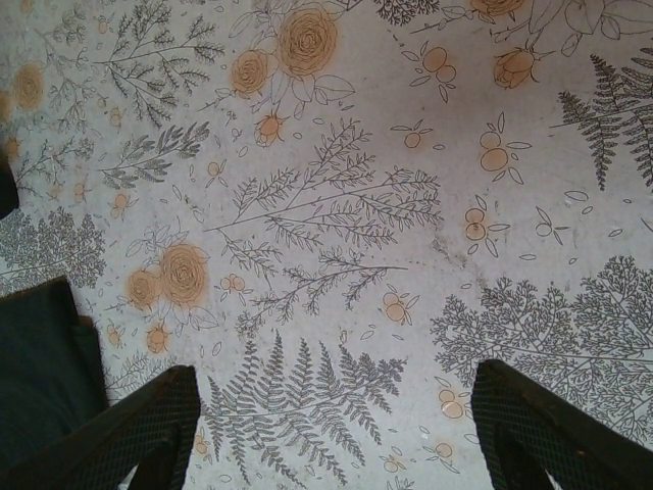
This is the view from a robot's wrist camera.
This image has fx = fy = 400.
Between the spot at pixel <109, 192> and the spot at pixel <604, 68>, the lens is nearest to the spot at pixel <604, 68>.
The distance of the spot at pixel <109, 192> from the spot at pixel <494, 137> is about 27.0 cm.
distance from the spot at pixel <104, 280> to the spot at pixel <604, 68> is roughly 34.4 cm
Along the camera's viewing axis, the spot at pixel <253, 100> is 24.8 cm out.
The spot at pixel <494, 137> is at a depth of 19.7 cm.
The spot at pixel <223, 231> has a depth from the camera of 26.2 cm.
Measured from the camera, the closer of the spot at pixel <104, 280> and the spot at pixel <469, 467> is the spot at pixel <469, 467>.
The straight-line distance between the spot at pixel <223, 231> and the spot at pixel <253, 100> is 8.5 cm.
